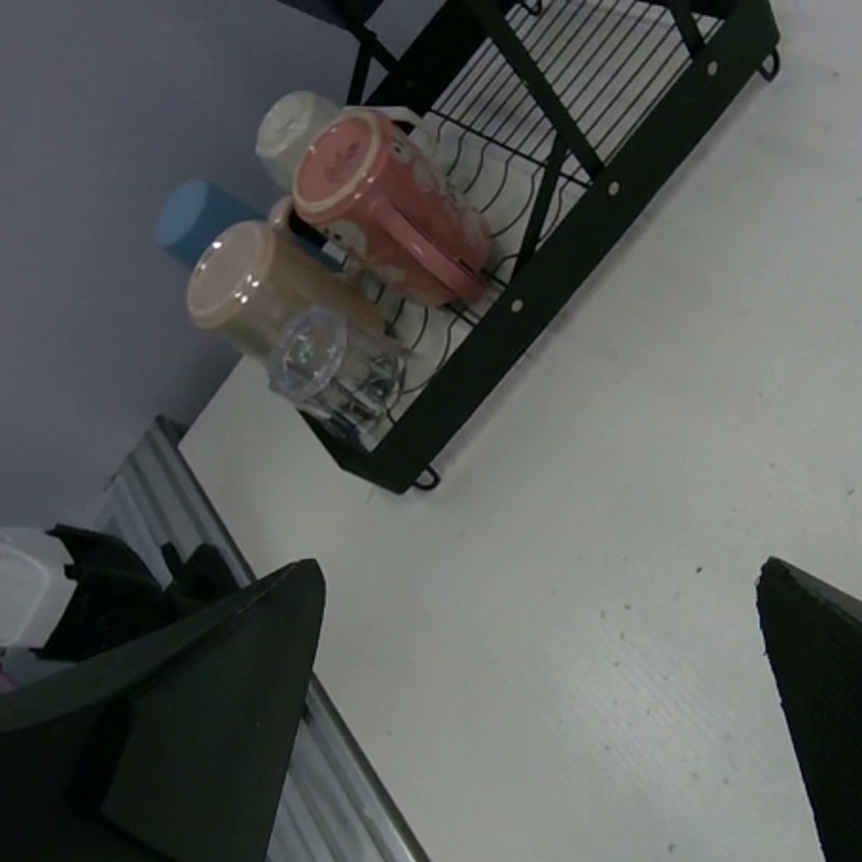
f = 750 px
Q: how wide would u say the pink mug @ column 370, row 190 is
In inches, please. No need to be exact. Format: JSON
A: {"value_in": 3}
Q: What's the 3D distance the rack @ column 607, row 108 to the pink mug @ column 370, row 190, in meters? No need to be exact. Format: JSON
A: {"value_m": 0.21}
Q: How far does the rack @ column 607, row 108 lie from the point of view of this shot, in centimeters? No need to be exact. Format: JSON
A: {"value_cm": 55}
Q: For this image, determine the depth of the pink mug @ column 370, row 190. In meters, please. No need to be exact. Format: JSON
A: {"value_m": 0.45}
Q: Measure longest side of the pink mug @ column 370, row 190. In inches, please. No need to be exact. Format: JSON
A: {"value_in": 6}
